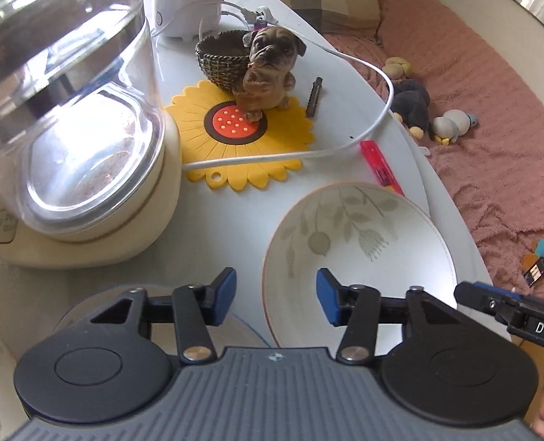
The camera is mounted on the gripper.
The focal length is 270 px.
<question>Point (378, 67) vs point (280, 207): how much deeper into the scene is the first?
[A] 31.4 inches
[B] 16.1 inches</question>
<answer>[A]</answer>
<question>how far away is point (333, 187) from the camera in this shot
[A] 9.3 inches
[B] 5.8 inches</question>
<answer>[A]</answer>
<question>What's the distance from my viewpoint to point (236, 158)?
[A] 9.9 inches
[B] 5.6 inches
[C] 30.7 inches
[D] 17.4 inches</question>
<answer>[A]</answer>
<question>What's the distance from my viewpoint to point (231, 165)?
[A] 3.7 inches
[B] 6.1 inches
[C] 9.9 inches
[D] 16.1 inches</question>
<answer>[C]</answer>
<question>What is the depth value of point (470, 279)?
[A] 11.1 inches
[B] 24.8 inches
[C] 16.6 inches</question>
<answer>[A]</answer>
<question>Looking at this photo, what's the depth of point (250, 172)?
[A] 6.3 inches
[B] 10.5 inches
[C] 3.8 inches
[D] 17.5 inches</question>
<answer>[B]</answer>
